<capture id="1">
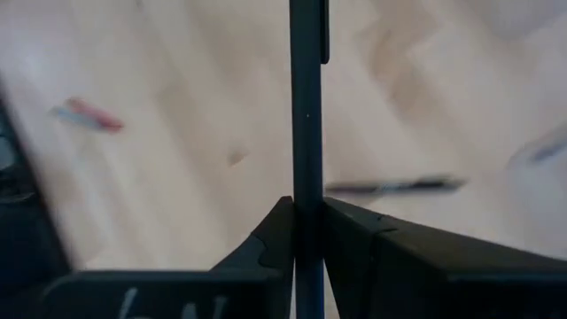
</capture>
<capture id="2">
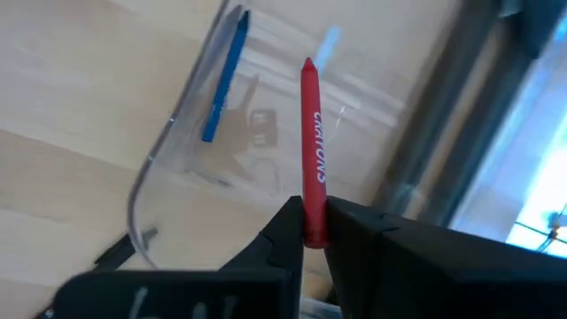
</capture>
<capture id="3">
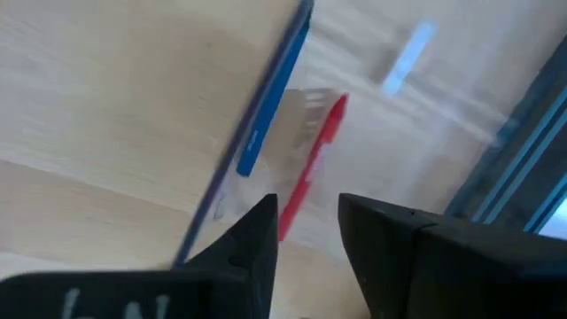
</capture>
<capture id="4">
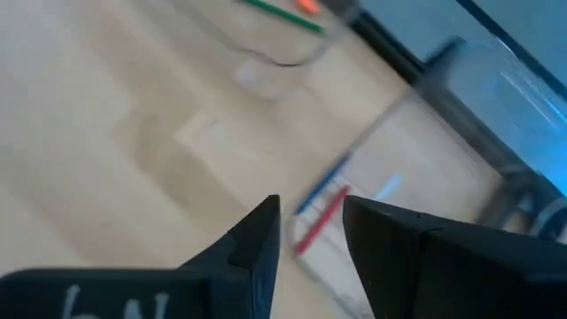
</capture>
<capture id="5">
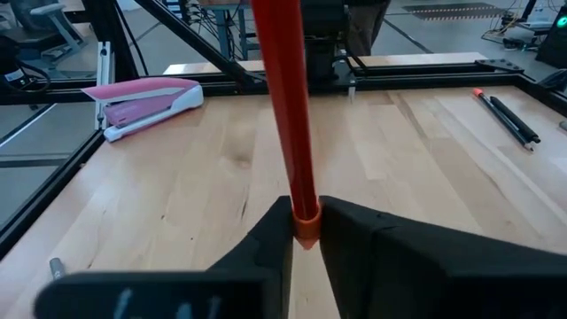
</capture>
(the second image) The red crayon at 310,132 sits 0.105 m from the camera.
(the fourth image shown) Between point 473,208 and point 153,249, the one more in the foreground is point 153,249.
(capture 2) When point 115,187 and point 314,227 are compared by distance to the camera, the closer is point 314,227.
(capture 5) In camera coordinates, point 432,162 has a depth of 0.371 m.
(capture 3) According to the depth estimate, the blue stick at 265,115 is 0.151 m from the camera.
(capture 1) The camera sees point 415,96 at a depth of 0.312 m.
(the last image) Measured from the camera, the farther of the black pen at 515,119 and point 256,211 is the black pen at 515,119.
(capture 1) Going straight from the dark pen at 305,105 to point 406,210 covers 0.252 m.
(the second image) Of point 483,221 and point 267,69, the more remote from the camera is point 483,221.
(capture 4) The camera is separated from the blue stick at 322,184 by 0.319 m.
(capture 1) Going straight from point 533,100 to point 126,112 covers 0.456 m.
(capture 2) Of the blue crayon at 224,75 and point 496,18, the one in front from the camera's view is the blue crayon at 224,75.
